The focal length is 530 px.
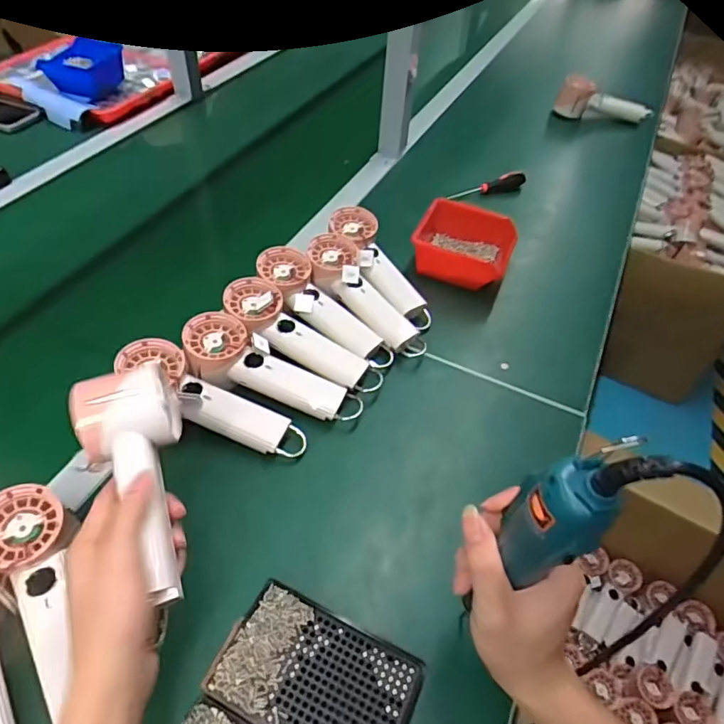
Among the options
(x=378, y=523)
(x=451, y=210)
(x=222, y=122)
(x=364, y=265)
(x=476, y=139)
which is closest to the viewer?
(x=378, y=523)

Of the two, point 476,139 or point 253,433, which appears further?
point 476,139

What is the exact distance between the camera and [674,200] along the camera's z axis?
1.44m

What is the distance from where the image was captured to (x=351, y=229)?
0.69 m

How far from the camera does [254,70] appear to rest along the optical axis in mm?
1051

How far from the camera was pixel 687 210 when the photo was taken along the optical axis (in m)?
1.38

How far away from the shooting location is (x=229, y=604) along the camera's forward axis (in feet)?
1.49

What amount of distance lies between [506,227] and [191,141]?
2.470ft

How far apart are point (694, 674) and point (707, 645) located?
0.214ft

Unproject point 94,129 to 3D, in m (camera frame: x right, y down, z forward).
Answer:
(-0.474, -0.412, 0.939)

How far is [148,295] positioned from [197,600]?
0.39 meters

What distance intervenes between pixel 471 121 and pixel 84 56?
1293 millimetres

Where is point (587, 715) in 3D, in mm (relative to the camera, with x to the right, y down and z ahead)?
(134, 210, 315)

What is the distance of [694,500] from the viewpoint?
98.0cm

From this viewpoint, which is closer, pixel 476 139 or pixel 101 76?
pixel 101 76

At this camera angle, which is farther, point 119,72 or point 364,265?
point 119,72

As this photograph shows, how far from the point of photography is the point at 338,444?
0.53m

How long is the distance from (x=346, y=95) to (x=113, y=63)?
0.47 meters

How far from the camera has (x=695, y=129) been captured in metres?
1.67

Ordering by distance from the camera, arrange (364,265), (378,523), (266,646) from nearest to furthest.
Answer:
1. (266,646)
2. (378,523)
3. (364,265)

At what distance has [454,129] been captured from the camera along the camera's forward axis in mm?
1810

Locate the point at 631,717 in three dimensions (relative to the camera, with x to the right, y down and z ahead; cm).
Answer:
(47.5, 62.7, 93.5)

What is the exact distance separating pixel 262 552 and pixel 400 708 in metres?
0.17
